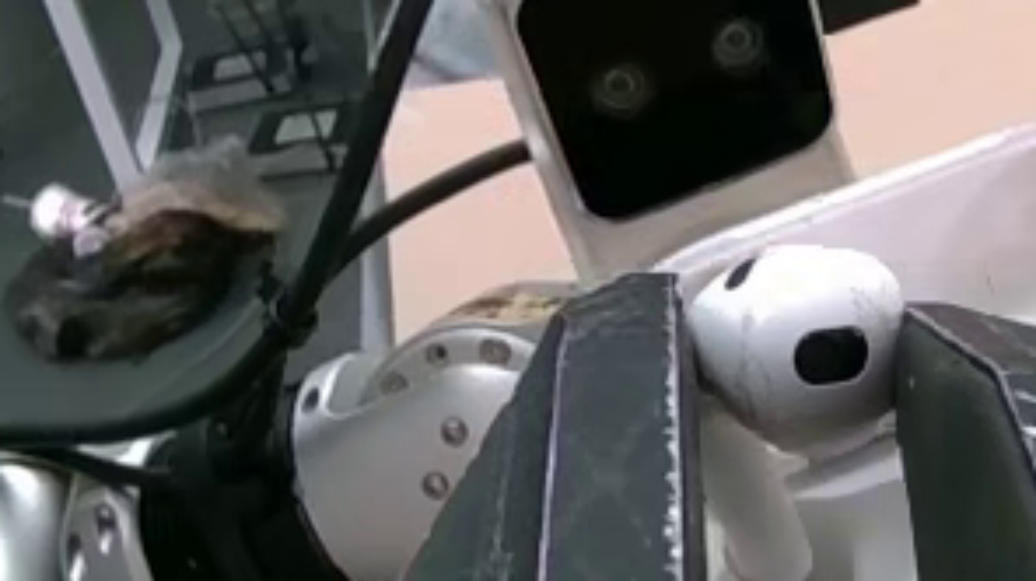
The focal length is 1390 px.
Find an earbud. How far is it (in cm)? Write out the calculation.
Position in the image: (799, 327)
Edge pixels: (796, 246), (796, 449)
Span in the image = 449 - 246 = 203 px
True span ~ 1.6 cm
Distance from the camera = focal length * true span / span in the image = 1390 * 1.6 / 203 = 11.0 cm
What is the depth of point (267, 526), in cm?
28.7
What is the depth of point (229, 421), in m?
0.287
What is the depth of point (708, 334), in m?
0.106
